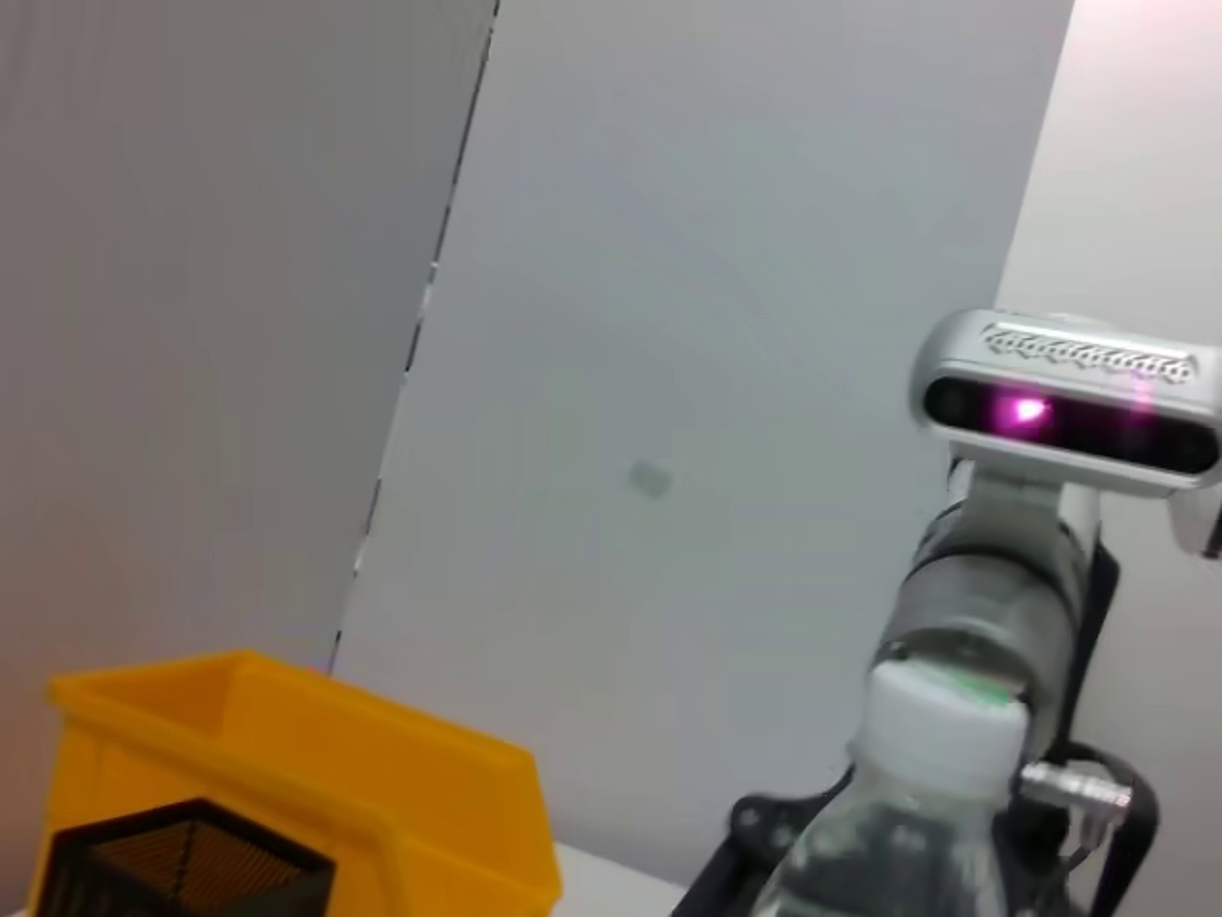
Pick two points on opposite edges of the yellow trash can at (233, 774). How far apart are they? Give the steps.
Real size ≈ 22.6 cm
Edges: (61, 748), (546, 824)
Apparent size = √((546 − 61)² + (824 − 748)²) = 491 px
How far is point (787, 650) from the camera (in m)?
0.824
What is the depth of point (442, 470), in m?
0.856
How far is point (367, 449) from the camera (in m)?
0.838
